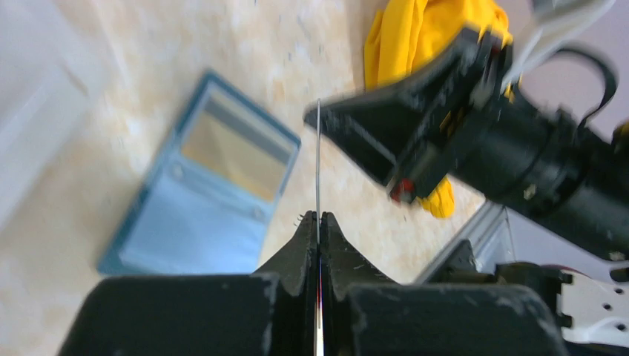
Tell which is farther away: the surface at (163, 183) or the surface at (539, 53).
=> the surface at (163, 183)
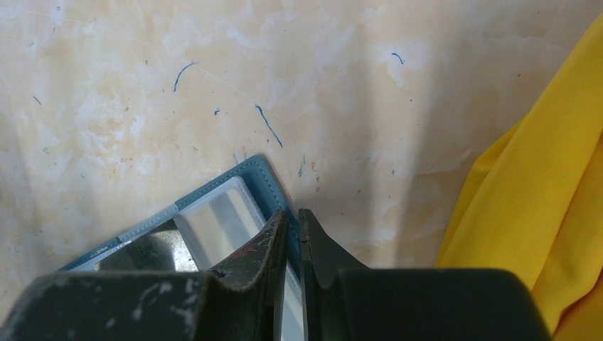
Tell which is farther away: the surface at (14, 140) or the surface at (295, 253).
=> the surface at (14, 140)
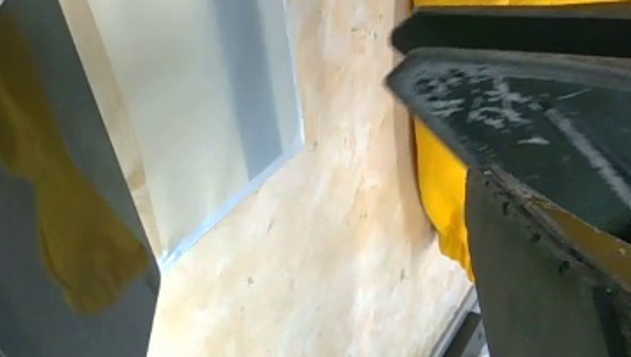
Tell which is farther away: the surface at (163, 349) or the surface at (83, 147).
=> the surface at (163, 349)
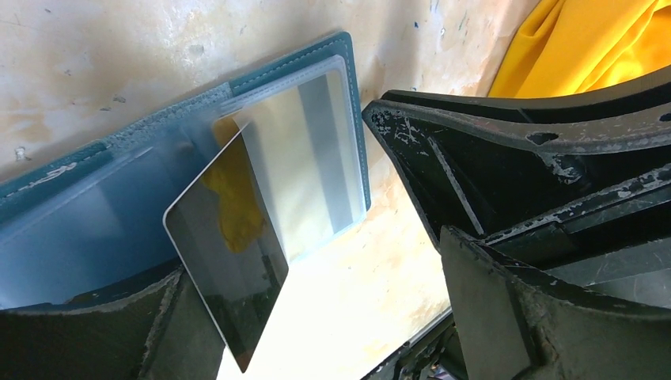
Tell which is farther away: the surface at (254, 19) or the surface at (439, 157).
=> the surface at (439, 157)
